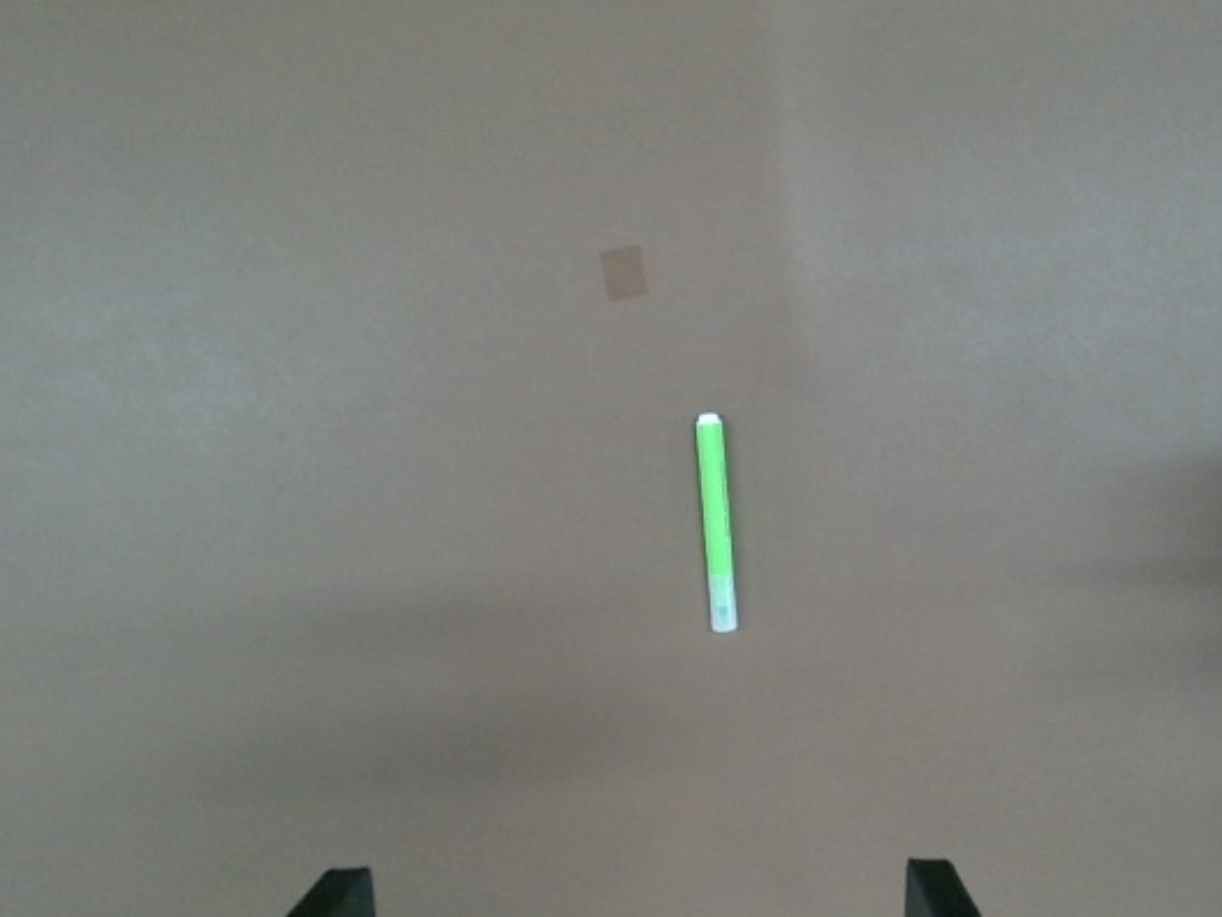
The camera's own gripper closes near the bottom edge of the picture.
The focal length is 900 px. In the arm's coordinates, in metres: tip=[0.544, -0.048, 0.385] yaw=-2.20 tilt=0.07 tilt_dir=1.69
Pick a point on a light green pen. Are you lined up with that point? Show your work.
Light green pen: pixel (707, 427)
Where the gripper would land: (717, 556)
Error right in the picture ≈ -0.004 m
Error up in the picture ≈ 0.079 m
Picture right, in the arm's axes = (cos(yaw), sin(yaw)) = (cos(-2.20), sin(-2.20)) = (-0.589, -0.808)
Picture up, in the arm's axes = (-sin(yaw), cos(yaw)) = (0.808, -0.589)
Move = error right × picture right + error up × picture up = -0.004 × (-0.589, -0.808) + 0.079 × (0.808, -0.589) = (0.066, -0.043) m
Target = tip + move = (0.544, -0.048) + (0.066, -0.043) = (0.610, -0.091) m
Distance to move = √(0.066² + (-0.043)²) = 0.079 m
Lined up (within 0.02 m)? 0.079 ≥ 0.02, so no
